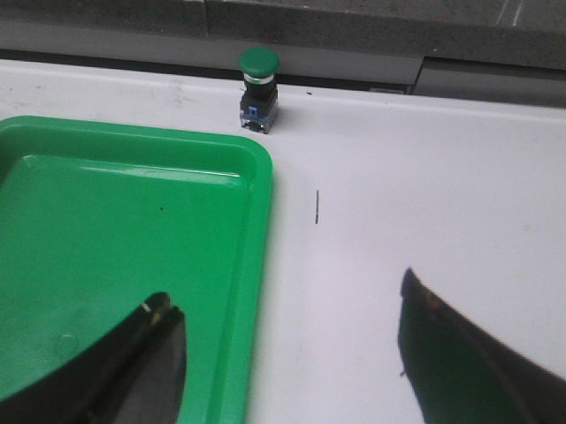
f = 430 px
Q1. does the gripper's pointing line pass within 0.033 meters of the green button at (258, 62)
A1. No.

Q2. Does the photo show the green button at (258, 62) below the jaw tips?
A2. No.

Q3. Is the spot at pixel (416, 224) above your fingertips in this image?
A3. Yes.

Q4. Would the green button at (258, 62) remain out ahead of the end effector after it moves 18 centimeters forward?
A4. Yes.

